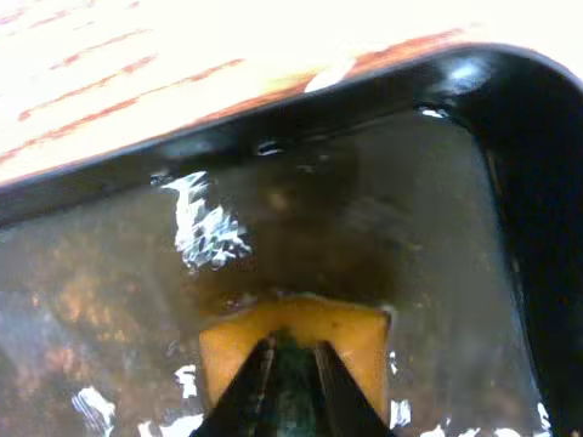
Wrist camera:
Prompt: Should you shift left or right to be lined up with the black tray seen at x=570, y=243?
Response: My answer: right.

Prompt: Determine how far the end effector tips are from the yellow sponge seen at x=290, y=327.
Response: The gap is 0.9 centimeters.

